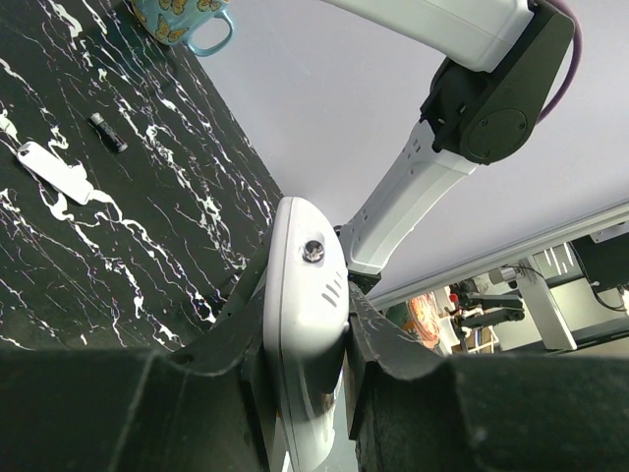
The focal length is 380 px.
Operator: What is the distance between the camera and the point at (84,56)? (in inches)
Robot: 16.2 inches.
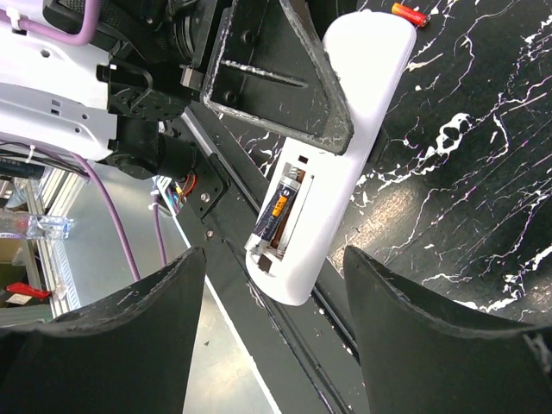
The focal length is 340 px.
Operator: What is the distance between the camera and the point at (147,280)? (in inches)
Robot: 4.0 inches.
